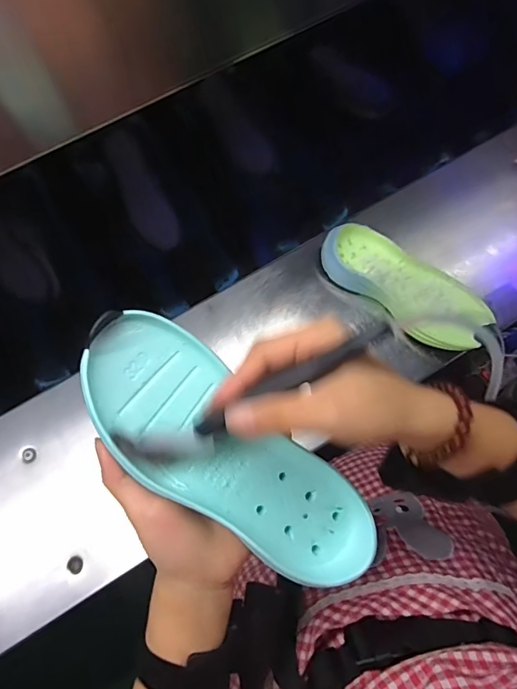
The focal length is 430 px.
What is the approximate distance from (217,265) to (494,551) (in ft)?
1.599

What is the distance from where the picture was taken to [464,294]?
0.542 metres

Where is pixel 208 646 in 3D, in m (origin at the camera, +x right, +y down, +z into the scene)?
(-0.032, 0.194, 0.279)

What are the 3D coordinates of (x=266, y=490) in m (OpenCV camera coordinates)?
(0.005, 0.096, 0.285)

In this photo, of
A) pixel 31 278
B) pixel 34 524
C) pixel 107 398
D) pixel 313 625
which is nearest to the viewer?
pixel 107 398

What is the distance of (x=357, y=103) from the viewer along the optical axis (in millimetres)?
720

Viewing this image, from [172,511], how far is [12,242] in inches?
20.25

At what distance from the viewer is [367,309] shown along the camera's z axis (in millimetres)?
569

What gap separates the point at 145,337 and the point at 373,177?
58.5cm

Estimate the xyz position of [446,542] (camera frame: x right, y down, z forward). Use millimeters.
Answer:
(178, 188, 412)

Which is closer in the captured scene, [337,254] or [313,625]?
[313,625]

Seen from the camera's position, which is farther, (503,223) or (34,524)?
(503,223)

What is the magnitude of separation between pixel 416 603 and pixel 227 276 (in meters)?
0.458

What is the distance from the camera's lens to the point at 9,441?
1.703 feet

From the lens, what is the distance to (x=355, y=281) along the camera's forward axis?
1.803ft

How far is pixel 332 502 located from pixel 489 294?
0.428 m

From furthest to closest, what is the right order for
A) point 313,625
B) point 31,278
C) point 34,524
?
1. point 31,278
2. point 34,524
3. point 313,625

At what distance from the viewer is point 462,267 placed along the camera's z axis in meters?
0.595

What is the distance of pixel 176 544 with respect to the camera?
268 millimetres

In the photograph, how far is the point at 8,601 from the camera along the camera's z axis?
0.473 m

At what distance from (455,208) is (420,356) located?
24.3 centimetres

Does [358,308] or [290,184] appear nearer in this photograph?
[358,308]

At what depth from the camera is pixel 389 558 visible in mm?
395
